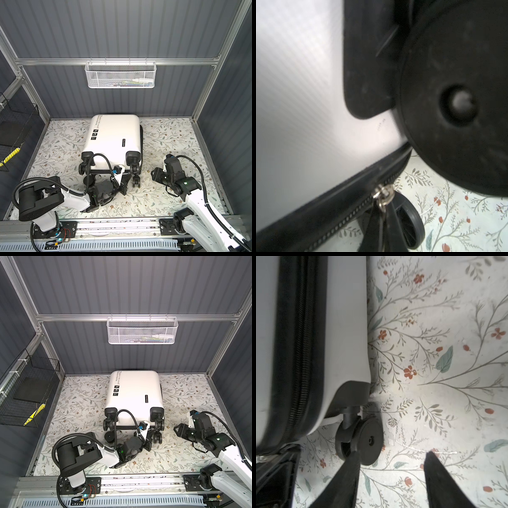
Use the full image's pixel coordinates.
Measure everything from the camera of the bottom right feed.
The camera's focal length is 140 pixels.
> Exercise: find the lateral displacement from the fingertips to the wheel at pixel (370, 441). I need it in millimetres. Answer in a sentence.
Centering the tool tip on the wheel at pixel (370, 441) calls for a sideways translation of 27 millimetres to the left.
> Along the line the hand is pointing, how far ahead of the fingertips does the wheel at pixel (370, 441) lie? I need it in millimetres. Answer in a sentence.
Moving straight along its axis, the tool tip reaches the level of the wheel at pixel (370, 441) after 73 millimetres.
